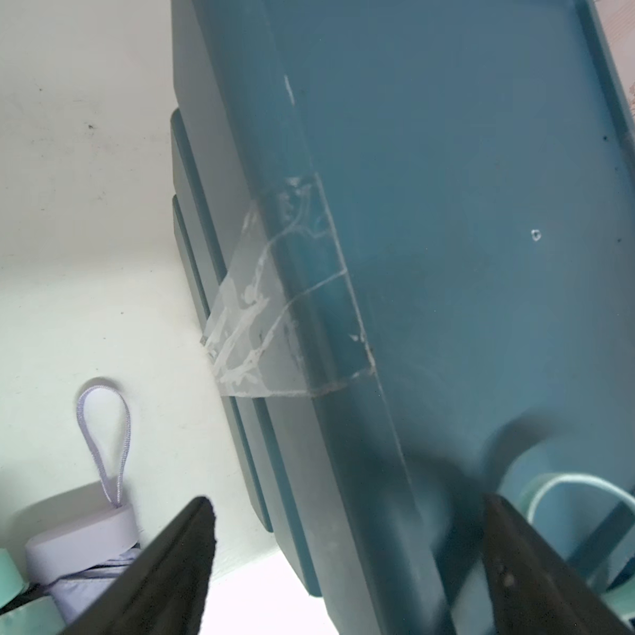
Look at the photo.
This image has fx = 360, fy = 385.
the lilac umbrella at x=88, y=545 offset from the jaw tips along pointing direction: 0.069 metres
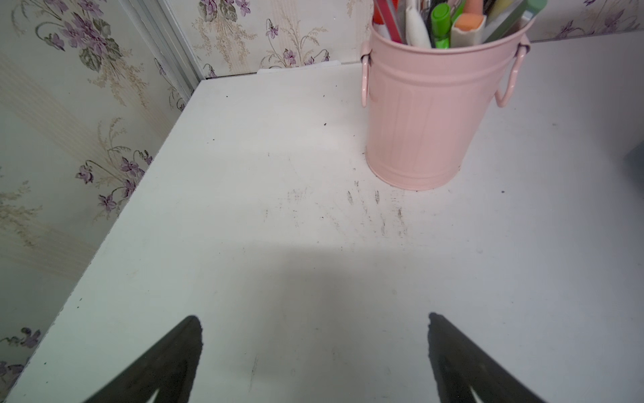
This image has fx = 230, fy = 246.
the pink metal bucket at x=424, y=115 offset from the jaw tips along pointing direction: 0.097 metres
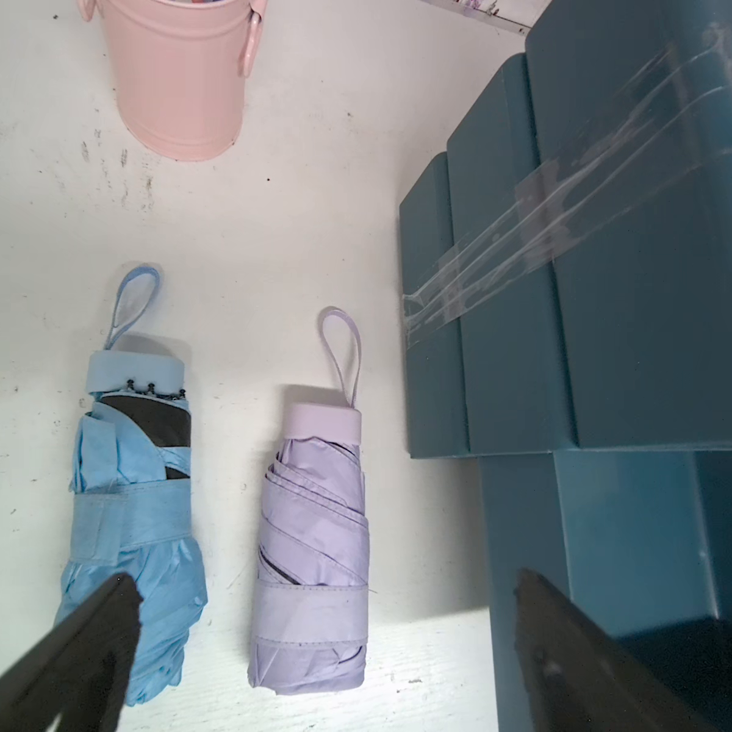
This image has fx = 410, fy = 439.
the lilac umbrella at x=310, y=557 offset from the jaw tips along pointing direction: 0.109 metres
